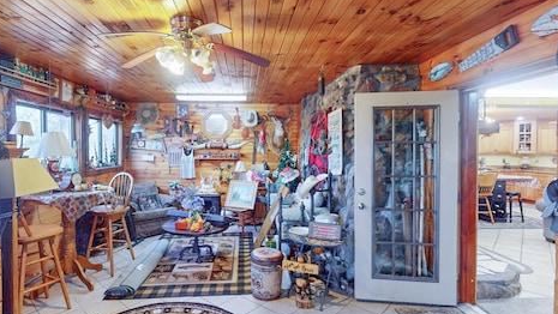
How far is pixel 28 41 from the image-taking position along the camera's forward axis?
2.12m

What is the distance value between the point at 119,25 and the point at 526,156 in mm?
10522

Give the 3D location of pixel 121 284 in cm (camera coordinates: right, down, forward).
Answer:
(-166, 133, 271)

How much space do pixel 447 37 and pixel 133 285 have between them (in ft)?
12.1

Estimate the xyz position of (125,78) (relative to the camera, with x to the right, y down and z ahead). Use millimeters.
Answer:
(-2043, -1035, 3395)

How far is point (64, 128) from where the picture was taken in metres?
3.70

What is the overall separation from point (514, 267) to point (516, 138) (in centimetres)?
670

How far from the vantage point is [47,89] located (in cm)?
305

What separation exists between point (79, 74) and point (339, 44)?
3102 mm

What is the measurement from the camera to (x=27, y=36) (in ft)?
6.64

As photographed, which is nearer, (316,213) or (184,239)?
(316,213)

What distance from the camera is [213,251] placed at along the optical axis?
388 cm

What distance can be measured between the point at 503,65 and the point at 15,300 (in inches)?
160

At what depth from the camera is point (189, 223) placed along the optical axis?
3.40m

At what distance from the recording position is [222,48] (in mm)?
1825

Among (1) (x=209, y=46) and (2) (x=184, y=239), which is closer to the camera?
(1) (x=209, y=46)

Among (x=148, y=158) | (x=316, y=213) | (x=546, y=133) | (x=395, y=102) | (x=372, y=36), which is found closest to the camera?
(x=372, y=36)

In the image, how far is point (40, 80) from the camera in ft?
9.33

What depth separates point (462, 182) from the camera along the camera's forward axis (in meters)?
2.76

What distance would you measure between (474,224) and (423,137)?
92cm

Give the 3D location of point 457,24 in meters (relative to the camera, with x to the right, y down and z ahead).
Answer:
(1.25, -0.95, 2.11)

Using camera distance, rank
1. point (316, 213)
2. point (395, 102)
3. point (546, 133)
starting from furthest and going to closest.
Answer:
1. point (546, 133)
2. point (316, 213)
3. point (395, 102)

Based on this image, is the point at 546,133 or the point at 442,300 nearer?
the point at 442,300
